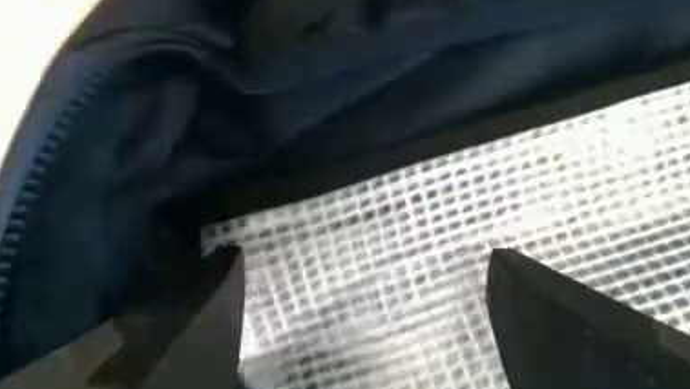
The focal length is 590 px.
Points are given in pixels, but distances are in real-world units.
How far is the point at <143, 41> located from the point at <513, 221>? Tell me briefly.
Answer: roughly 7.8 cm
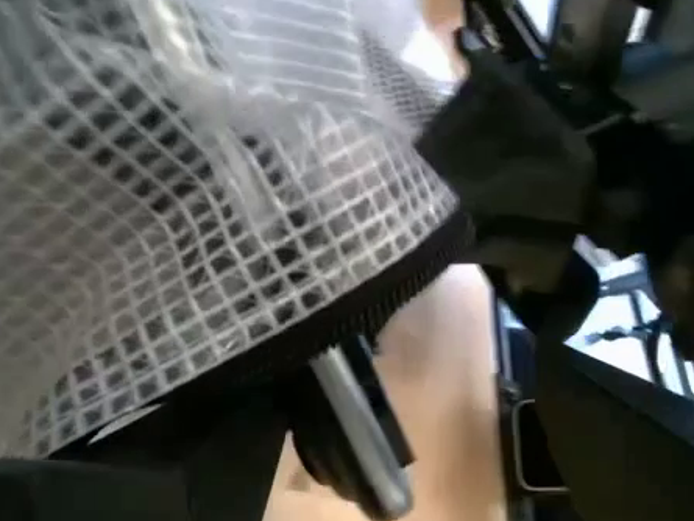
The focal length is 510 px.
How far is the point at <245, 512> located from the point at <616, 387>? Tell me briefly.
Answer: roughly 6.2 cm
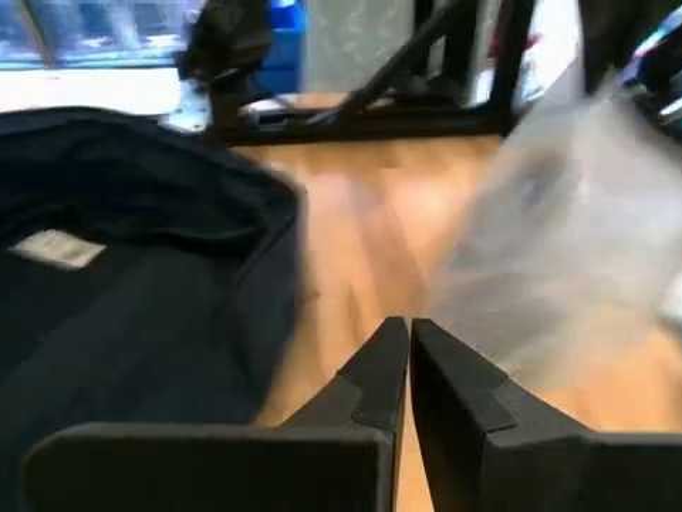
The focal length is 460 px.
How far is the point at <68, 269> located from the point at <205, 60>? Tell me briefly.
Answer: roughly 26.8 cm
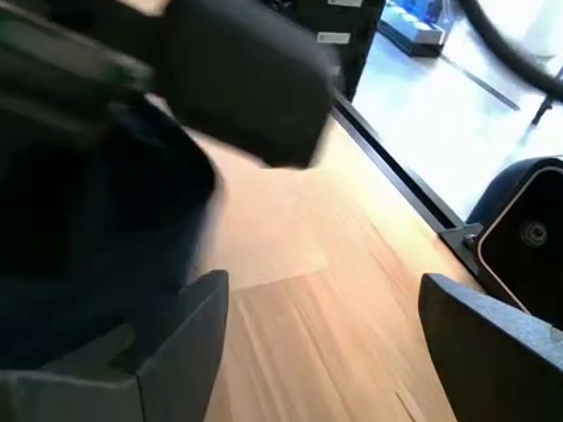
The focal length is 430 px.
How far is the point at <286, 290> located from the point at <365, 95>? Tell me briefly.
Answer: roughly 183.7 cm
